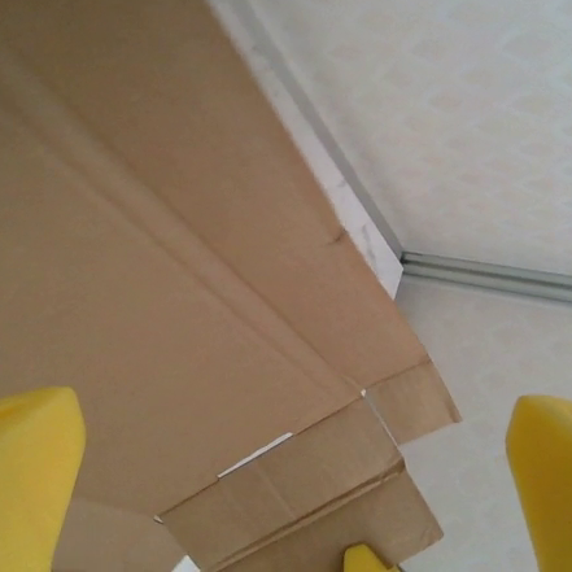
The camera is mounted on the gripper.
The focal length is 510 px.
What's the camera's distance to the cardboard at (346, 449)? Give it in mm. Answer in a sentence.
In camera coordinates, the cardboard at (346, 449) has a depth of 307 millimetres.
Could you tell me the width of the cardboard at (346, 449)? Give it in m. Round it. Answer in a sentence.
The breadth of the cardboard at (346, 449) is about 0.05 metres.
